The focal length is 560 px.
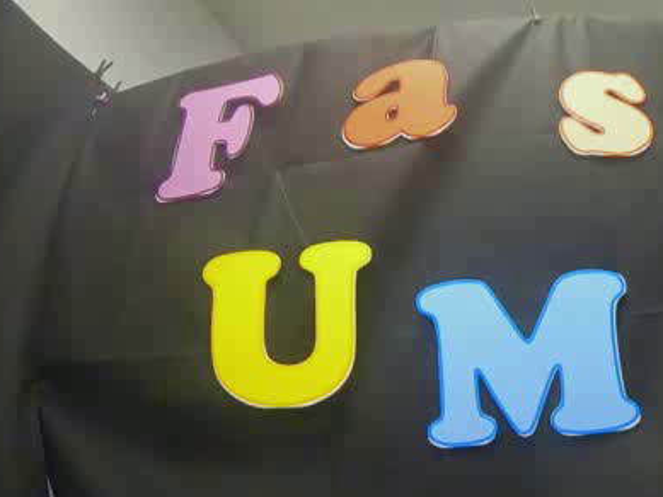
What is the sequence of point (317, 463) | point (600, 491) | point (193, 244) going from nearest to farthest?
point (600, 491), point (317, 463), point (193, 244)

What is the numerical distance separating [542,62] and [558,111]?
16.1cm

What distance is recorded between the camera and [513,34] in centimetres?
114.3

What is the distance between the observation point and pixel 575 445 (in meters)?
0.772

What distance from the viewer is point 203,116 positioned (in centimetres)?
129.8

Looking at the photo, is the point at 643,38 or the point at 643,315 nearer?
the point at 643,315

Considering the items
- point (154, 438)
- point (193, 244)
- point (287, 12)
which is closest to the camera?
point (154, 438)

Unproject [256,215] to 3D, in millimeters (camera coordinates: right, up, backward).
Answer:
(-155, 78, -1128)

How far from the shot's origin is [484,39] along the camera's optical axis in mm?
1160

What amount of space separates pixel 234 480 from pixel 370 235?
557 millimetres

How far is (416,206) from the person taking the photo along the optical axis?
1.024m

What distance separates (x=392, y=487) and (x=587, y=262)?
1.795 ft

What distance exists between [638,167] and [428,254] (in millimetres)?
427

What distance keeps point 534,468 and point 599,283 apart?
375mm

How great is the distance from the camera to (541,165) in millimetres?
978

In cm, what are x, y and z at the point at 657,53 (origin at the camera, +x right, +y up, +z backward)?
(62.5, 52.3, -100.9)

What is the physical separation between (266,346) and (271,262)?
175 mm

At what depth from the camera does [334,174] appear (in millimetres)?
1110

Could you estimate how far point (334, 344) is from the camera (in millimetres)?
970

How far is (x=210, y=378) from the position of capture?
3.359 ft

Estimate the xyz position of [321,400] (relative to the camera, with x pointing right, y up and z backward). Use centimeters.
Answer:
(-2.7, -28.9, -94.0)

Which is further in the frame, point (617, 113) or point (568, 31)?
point (568, 31)

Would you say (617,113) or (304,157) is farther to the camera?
(304,157)
